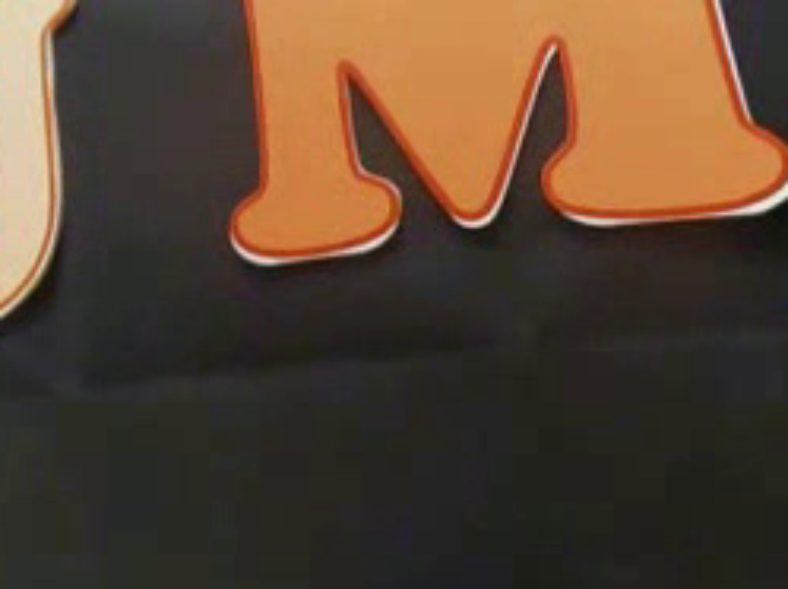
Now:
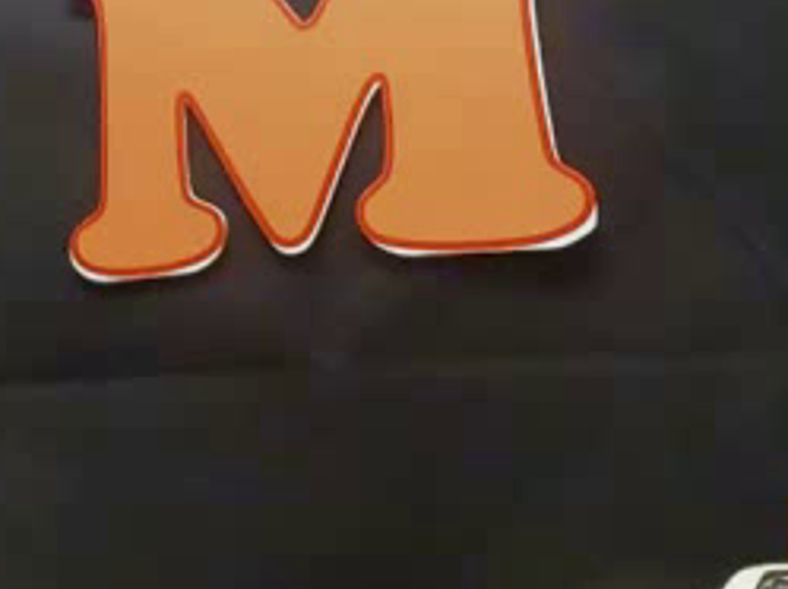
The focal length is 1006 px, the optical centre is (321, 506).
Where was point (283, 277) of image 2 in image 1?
[465, 252]
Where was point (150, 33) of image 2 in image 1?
[301, 1]
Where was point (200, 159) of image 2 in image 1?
[368, 132]
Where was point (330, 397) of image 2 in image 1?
[524, 377]
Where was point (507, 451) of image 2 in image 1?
[714, 428]
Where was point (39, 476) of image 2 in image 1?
[207, 472]
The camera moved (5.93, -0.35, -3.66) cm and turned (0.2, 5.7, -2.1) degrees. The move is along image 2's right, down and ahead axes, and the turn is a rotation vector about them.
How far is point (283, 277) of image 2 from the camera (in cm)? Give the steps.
In image 1: (465, 252)
Lens distortion: too large to triangulate
Estimated depth ~ 63.1 cm
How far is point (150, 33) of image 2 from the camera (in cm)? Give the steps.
In image 1: (301, 1)
Lens distortion: too large to triangulate
Estimated depth ~ 63.4 cm
